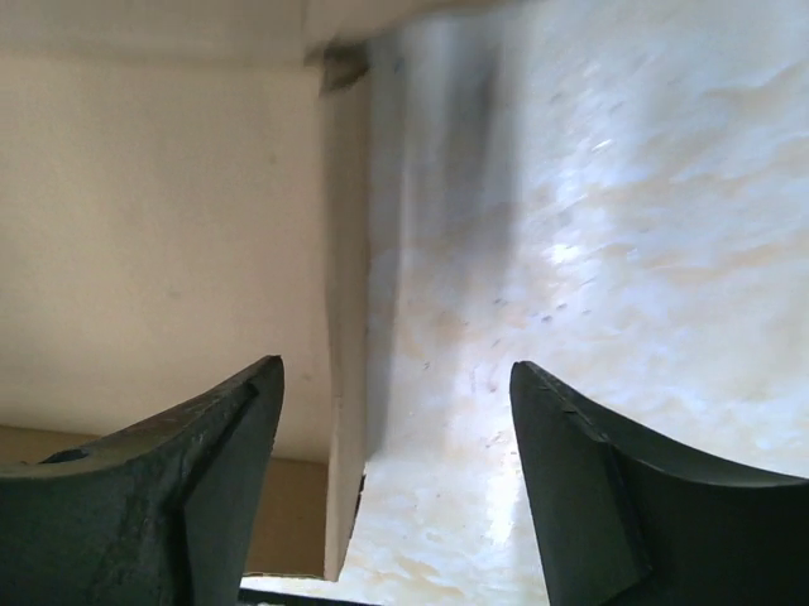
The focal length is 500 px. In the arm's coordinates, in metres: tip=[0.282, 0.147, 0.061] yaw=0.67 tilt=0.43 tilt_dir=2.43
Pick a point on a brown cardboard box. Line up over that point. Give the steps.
Brown cardboard box: pixel (183, 163)
Going straight down, the gripper lands at: (406, 297)
Gap right in the picture: about -0.082 m
Gap up in the picture: about 0.051 m
Picture right, in the arm's axes = (cos(yaw), sin(yaw)) = (cos(0.67), sin(0.67)) = (0.784, 0.621)
Picture up, in the arm's axes = (-sin(yaw), cos(yaw)) = (-0.621, 0.784)
Move = gap right * picture right + gap up * picture up = -0.082 * (0.784, 0.621) + 0.051 * (-0.621, 0.784) = (-0.096, -0.011) m
Target = tip + move = (0.282, 0.147) + (-0.096, -0.011) = (0.186, 0.136) m
Length of the move = sqrt((-0.096)^2 + (-0.011)^2) = 0.097 m
Already lined up (within 0.02 m)? 0.097 >= 0.02, so no
